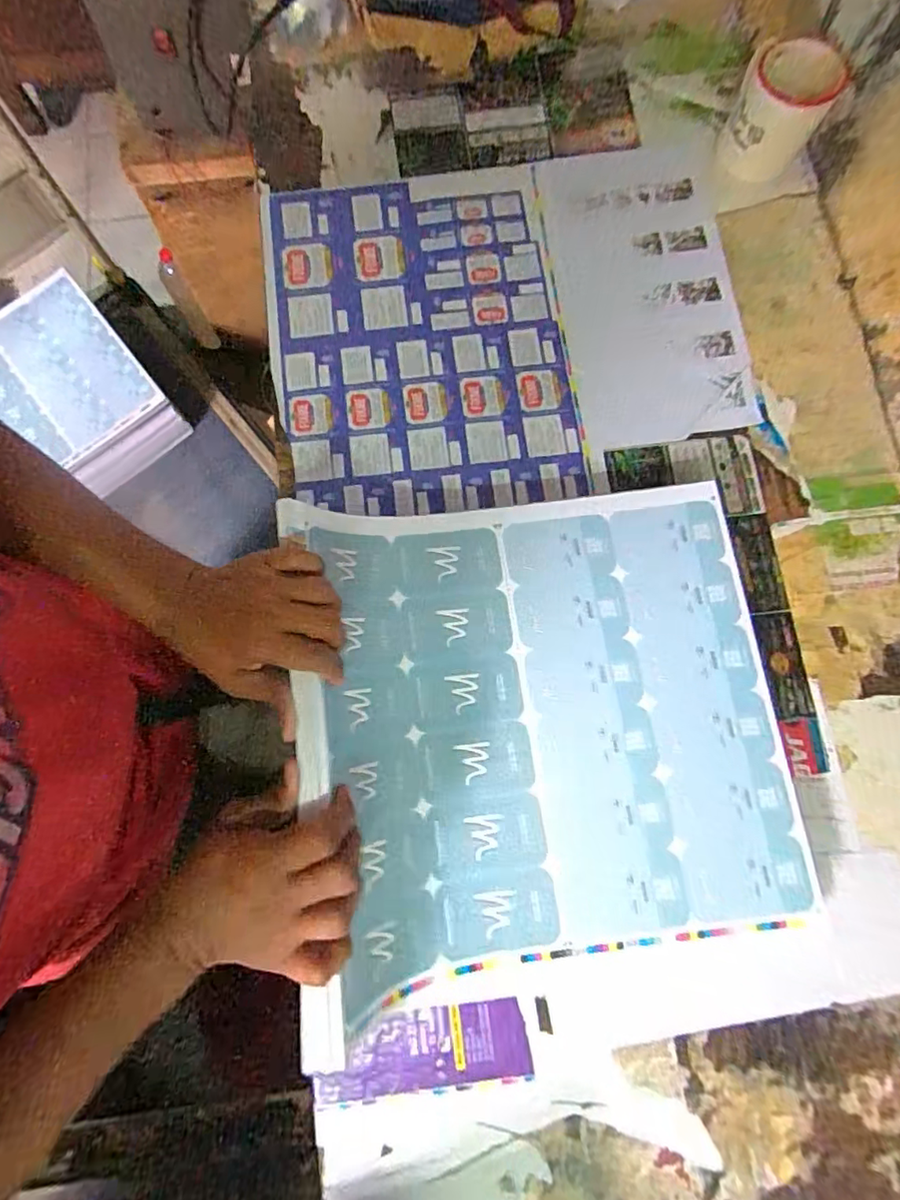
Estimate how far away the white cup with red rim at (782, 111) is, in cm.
54.5
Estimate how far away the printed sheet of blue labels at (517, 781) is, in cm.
41.5
